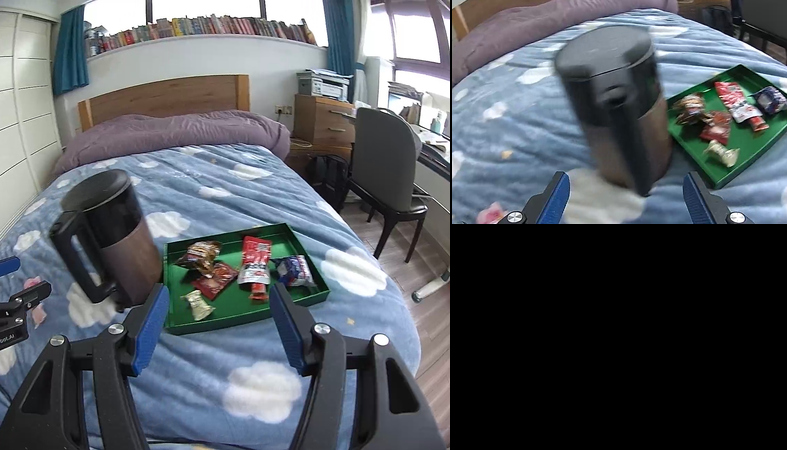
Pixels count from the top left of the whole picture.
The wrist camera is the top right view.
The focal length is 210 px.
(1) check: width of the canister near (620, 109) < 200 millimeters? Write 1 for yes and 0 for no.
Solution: 1
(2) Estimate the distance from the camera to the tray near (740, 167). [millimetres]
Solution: approximately 304 millimeters
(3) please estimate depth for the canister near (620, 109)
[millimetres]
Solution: approximately 162 millimeters
